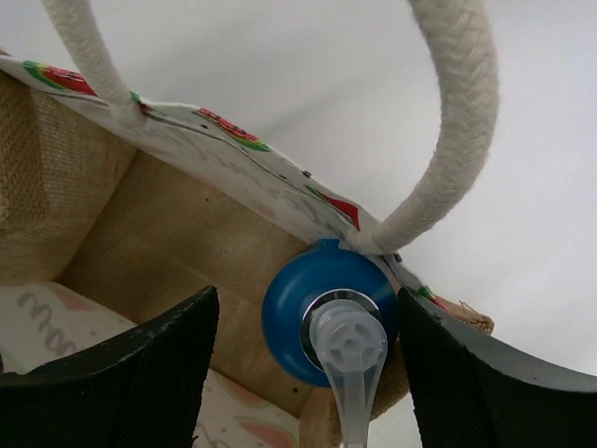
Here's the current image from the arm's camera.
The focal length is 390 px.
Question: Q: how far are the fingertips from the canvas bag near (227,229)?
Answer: My estimate: 150 millimeters.

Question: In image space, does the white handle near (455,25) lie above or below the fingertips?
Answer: The white handle near (455,25) appears above the fingertips in the 2D image.

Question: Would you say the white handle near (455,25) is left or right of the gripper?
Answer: The white handle near (455,25)? right.

